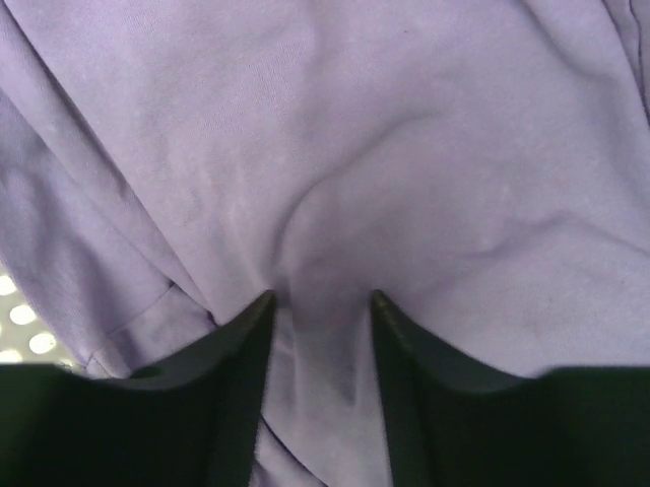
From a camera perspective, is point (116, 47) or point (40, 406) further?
point (116, 47)

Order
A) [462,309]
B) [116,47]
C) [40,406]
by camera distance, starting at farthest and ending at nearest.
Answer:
[462,309]
[116,47]
[40,406]

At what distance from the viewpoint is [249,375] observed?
9.5cm

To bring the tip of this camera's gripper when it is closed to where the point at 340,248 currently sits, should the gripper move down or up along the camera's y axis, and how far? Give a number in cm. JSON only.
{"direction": "up", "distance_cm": 1.9}

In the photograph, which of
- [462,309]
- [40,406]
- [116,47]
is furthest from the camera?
[462,309]

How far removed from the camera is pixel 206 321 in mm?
161

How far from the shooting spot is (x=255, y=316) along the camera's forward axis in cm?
11.5

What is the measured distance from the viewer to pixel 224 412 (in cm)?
7.4

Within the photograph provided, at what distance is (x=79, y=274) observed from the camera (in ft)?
0.48

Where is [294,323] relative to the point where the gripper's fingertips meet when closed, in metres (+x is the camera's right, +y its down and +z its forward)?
(-0.010, 0.009, 0.002)

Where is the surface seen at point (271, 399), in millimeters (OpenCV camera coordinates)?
(-22, 61, 161)

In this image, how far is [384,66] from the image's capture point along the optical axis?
131 mm

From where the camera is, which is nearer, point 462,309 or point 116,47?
point 116,47

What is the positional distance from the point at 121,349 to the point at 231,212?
6.6 cm

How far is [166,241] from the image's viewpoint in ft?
0.50

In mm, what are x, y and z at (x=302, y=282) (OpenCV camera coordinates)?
(-9, 13, 148)

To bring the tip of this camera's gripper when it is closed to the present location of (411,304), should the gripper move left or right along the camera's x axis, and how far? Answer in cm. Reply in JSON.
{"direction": "right", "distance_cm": 3.3}

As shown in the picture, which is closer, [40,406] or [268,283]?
[40,406]

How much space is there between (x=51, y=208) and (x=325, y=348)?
0.11m

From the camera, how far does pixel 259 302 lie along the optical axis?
5.06 inches

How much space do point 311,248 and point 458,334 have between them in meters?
0.06

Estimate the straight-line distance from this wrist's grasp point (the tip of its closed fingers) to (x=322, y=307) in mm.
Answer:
3

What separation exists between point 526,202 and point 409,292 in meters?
0.05

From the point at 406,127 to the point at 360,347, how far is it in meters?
0.08

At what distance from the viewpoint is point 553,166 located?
0.453ft

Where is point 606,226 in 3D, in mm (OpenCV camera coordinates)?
(100, -8, 140)

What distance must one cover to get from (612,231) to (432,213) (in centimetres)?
6.5
